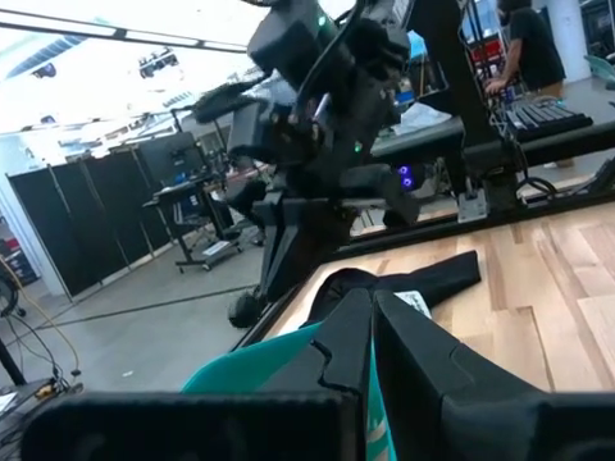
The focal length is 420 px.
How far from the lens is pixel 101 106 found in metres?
5.108

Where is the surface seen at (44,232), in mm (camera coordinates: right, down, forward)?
(-2725, 21, 4449)

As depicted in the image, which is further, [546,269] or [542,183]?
[542,183]

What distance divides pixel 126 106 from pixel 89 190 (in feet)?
3.895

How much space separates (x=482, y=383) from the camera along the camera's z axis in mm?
58

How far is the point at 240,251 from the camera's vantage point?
4463mm

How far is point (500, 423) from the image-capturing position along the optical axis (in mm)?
39

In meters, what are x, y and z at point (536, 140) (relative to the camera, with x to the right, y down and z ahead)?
(0.536, -0.212, 0.937)

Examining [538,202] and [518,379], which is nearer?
[518,379]

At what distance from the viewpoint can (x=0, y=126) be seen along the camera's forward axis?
4.553m

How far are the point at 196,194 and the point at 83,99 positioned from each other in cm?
189.1

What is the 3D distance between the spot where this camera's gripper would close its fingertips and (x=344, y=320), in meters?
0.026

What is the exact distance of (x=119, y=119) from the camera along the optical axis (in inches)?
205.97

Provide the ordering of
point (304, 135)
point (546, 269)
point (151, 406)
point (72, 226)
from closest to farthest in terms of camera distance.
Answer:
point (151, 406) < point (304, 135) < point (546, 269) < point (72, 226)

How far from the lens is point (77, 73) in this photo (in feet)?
16.208

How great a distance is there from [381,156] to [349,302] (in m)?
1.109

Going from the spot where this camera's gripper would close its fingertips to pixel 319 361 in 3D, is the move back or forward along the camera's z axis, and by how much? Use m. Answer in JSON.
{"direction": "back", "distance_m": 0.042}

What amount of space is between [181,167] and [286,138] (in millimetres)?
4739

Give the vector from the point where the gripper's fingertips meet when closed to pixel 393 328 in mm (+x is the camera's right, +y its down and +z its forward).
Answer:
(0, -1, -28)

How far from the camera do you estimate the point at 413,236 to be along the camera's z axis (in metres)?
0.787

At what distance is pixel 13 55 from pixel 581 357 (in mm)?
5610

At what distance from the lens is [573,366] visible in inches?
14.09

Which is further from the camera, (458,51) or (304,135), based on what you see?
(458,51)

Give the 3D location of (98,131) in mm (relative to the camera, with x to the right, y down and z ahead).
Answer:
(-2502, -1190, 5121)

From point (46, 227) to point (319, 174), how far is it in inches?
195.50

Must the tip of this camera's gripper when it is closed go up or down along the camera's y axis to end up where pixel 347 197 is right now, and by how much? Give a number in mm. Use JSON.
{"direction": "up", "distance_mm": 44}

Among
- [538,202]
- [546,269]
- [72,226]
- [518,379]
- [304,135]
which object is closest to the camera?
[518,379]
